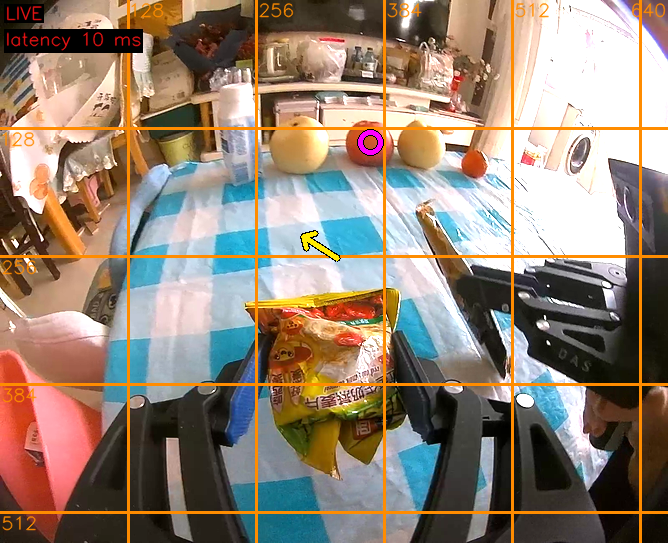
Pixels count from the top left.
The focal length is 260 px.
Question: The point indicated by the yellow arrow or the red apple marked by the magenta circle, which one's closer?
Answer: point indicated by the yellow arrow

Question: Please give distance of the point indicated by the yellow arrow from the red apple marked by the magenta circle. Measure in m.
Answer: 0.188

